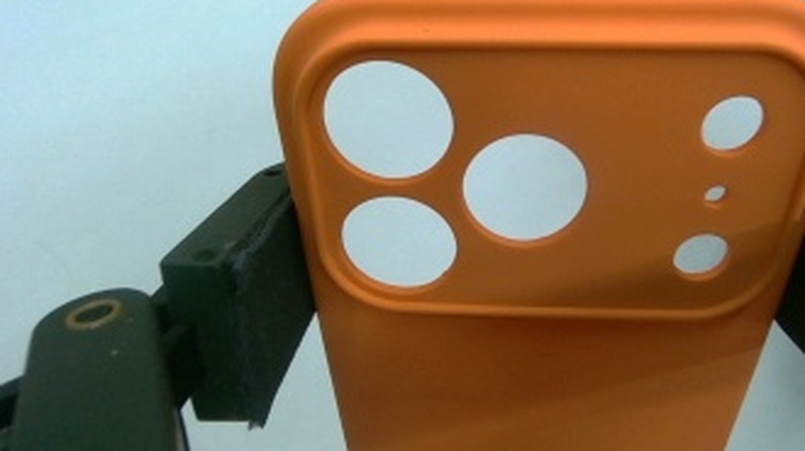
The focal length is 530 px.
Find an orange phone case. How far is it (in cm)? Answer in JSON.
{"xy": [567, 357], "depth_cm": 8.9}
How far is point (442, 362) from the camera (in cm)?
9.0
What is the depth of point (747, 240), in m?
0.078
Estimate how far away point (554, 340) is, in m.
0.087
